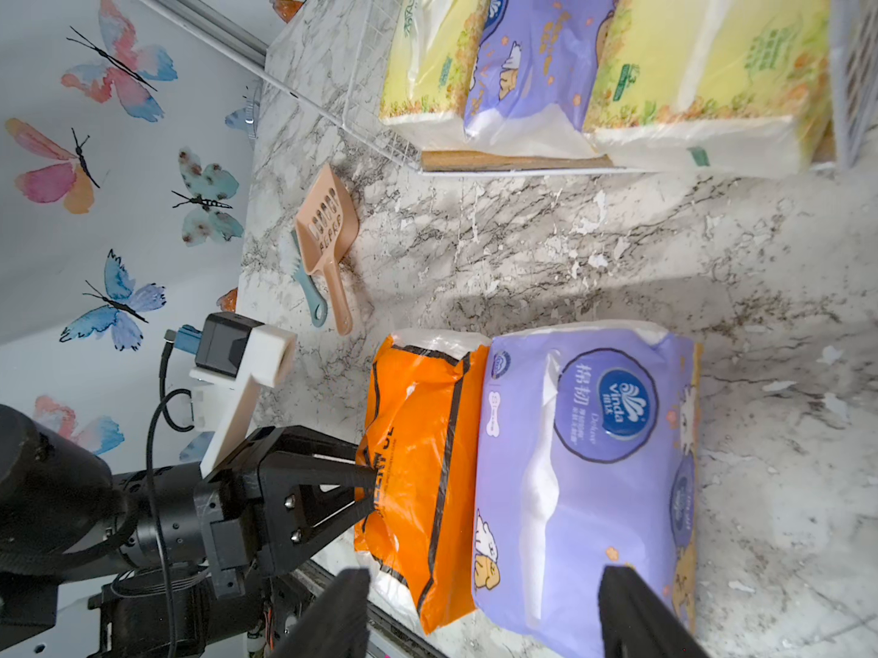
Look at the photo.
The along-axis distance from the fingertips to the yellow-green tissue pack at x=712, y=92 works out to 12.8 cm.
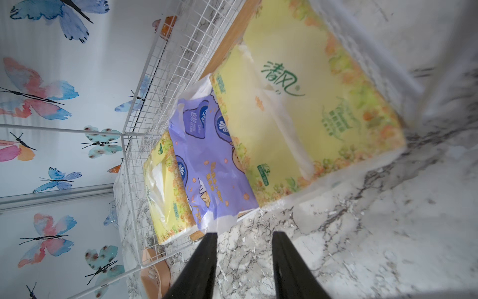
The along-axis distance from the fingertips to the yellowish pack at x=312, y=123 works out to 2.9 cm.
